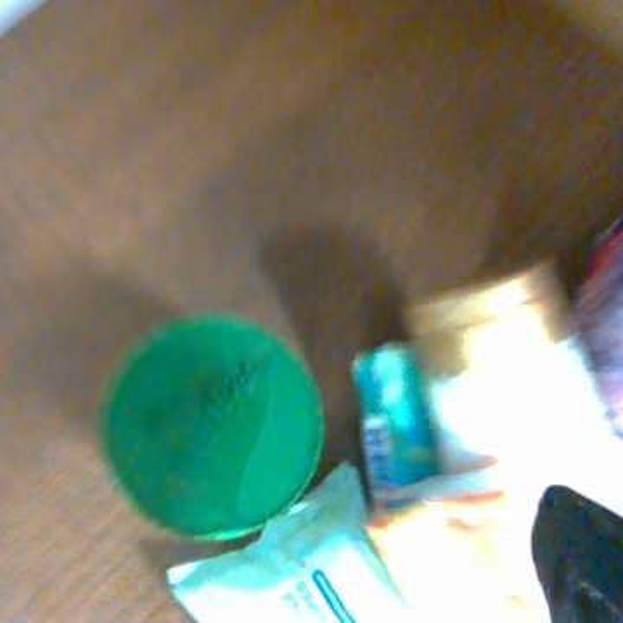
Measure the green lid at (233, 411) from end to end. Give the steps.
Real span ≈ 6.5 cm
Edge pixels: (125, 487), (302, 365)
Span in the image = sqrt((302 - 125)^2 + (487 - 365)^2) = 215 px
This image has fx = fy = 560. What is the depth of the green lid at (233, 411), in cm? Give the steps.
Depth = focal length * real span / span in the image = 560 * 6.5 / 215 = 16.9 cm
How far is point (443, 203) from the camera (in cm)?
28.1
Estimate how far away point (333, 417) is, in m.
0.26
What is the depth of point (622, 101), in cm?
29.3
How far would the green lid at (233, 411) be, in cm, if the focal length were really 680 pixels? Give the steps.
Depth = focal length * real span / span in the image = 680 * 6.5 / 215 = 20.6 cm
